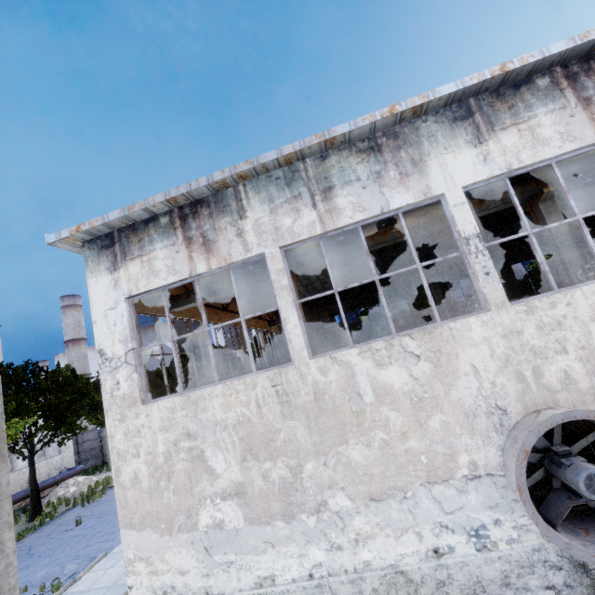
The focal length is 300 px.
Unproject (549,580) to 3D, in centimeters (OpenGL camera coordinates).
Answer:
(429, -481, -505)

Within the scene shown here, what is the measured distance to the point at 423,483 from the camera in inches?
221

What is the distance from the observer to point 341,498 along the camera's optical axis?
19.1 ft

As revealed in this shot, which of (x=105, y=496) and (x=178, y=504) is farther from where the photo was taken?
(x=105, y=496)

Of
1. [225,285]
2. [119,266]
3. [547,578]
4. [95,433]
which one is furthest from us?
[95,433]

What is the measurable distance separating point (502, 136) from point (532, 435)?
5.84 metres

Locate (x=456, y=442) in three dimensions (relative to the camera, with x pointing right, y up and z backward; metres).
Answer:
(3.00, -2.74, -5.61)

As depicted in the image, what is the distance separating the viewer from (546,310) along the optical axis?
5.65 metres

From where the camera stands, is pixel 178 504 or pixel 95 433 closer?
pixel 178 504

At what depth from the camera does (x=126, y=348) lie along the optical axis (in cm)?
720

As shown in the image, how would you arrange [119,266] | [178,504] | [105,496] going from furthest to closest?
[105,496] > [119,266] > [178,504]

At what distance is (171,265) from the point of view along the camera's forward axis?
288 inches

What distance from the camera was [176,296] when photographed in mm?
10398

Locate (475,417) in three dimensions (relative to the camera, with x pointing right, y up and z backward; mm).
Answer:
(3355, -2268, -5605)

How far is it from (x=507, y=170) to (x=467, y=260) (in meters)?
2.03

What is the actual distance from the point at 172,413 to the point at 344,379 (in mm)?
3961

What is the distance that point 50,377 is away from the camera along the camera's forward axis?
21391 millimetres

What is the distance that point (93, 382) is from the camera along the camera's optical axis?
1323 inches

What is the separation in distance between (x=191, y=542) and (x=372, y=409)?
4723 mm

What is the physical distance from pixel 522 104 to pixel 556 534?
7932mm

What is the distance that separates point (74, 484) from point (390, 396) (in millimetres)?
28789

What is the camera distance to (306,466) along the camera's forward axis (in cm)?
605

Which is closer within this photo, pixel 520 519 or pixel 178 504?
pixel 520 519
